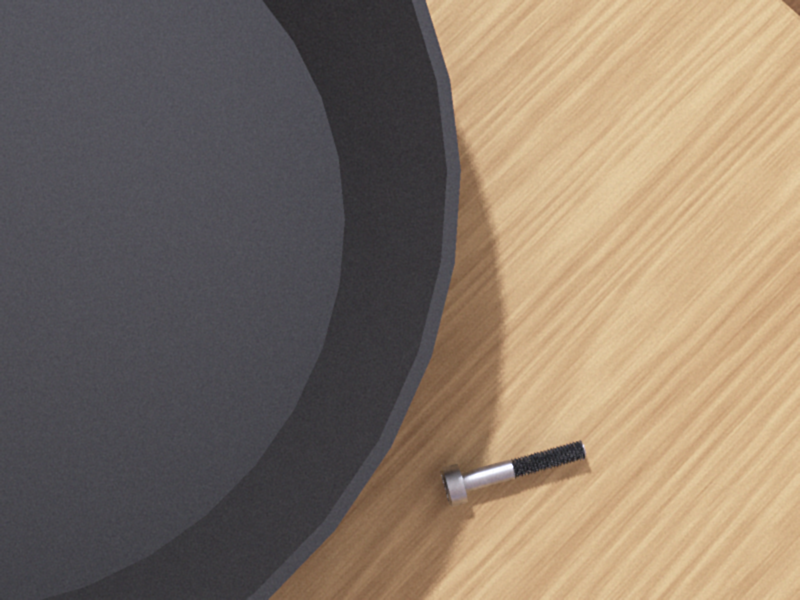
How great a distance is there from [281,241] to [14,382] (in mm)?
73

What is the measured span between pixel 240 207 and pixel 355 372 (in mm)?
56

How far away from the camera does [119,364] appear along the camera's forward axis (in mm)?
345

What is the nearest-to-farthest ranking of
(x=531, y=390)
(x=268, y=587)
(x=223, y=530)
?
(x=268, y=587)
(x=223, y=530)
(x=531, y=390)

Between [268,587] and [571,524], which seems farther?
[571,524]

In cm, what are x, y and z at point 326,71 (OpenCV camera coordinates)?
(-1.8, -5.6, 35.4)

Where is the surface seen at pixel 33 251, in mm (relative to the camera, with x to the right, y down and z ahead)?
(-90, -12, 351)

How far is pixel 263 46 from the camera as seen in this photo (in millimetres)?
361

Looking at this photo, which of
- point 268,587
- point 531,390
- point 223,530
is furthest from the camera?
point 531,390

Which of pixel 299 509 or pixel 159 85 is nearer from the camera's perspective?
pixel 299 509

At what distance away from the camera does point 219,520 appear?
331mm

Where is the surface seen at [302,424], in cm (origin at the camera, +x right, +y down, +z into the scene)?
(-2.3, 2.9, 33.4)

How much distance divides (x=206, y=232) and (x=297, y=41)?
0.05 m

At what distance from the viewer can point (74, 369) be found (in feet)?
1.13

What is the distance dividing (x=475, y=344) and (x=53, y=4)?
13.7 centimetres

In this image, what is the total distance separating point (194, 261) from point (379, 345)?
0.06m

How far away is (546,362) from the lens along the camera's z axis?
349mm

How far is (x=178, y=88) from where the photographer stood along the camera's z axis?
359mm

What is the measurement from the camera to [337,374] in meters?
0.33

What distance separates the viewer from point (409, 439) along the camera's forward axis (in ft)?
1.13

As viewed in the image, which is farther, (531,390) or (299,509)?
(531,390)

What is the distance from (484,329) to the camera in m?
0.35

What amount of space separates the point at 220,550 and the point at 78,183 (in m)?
0.10
